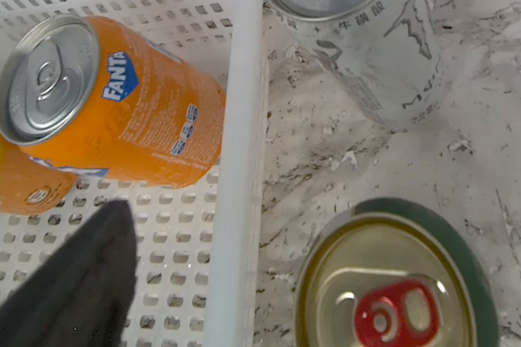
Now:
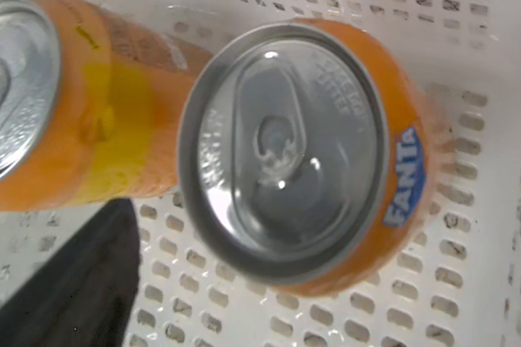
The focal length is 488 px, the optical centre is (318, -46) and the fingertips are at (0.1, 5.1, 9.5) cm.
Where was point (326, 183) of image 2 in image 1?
[70, 86]
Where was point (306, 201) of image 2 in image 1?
[60, 98]
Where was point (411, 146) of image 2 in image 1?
[121, 59]
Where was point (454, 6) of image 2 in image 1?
[203, 10]
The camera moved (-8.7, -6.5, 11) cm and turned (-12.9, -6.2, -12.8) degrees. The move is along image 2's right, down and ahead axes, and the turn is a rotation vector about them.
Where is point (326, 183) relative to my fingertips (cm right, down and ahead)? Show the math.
Match in image 1: (70, 86)
Lens distortion: small
With the camera's turn undone = (70, 86) rotated by (12.9, 6.2, 12.8) degrees = (128, -78)
Disparity in y = -78 - 183 = -261 px
Pixels from centre = -78 - (-46) = -32 px
Depth = (focal length × move down - pixels from centre × move ahead) / disparity = (488 × (-6.5) - (-32) × 11) / (-261) = (-3172 - (-352)) / (-261) = -2820 / (-261) = 10.8 cm
Right of the camera ≈ 0.2 cm
Down from the camera ≈ 4.7 cm
Offset = (right, down, depth) - fingertips = (0.2, 4.7, 10.8) - (0.1, 5.1, 9.5) = (0.1, -0.4, 1.3) cm
Would closing now pinch that exact spot? maybe
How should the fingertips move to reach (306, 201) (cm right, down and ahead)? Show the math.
Match in image 1: (60, 98)
Lens distortion: small
With the camera's turn undone = (60, 98) rotated by (12.9, 6.2, 12.8) degrees = (118, -69)
Disparity in y = -69 - 201 = -270 px
Pixels from centre = -69 - (-46) = -23 px
Depth = (focal length × move down - pixels from centre × move ahead) / disparity = (488 × (-6.5) - (-23) × 11) / (-270) = (-3172 - (-253)) / (-270) = -2919 / (-270) = 10.8 cm
Right of the camera ≈ -0.3 cm
Down from the camera ≈ 5.1 cm
Offset = (right, down, depth) - fingertips = (-0.3, 5.1, 10.8) - (0.1, 5.1, 9.5) = (-0.4, 0.0, 1.3) cm
Would closing now pinch that exact spot? maybe
